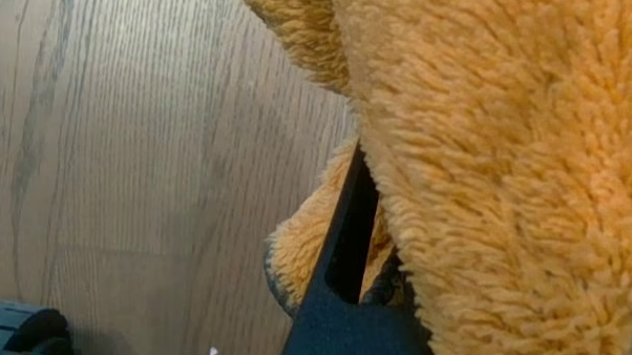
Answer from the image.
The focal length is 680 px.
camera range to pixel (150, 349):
26 inches
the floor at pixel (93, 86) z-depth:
27 inches
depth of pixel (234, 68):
26 inches
